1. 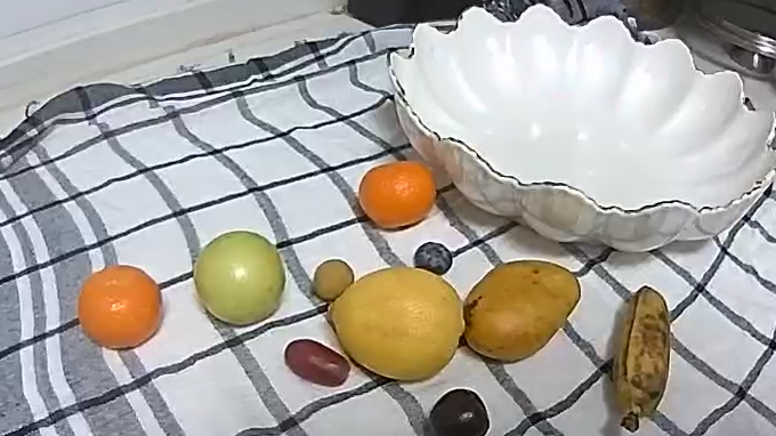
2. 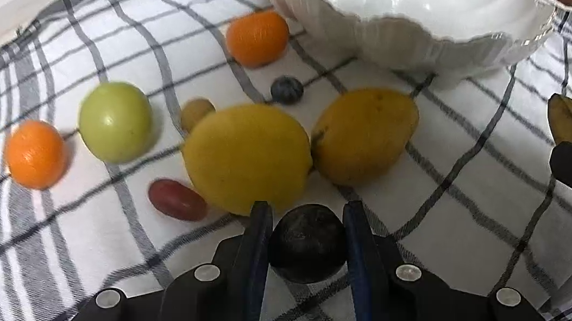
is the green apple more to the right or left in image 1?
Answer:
Left
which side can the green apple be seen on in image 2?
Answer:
Left
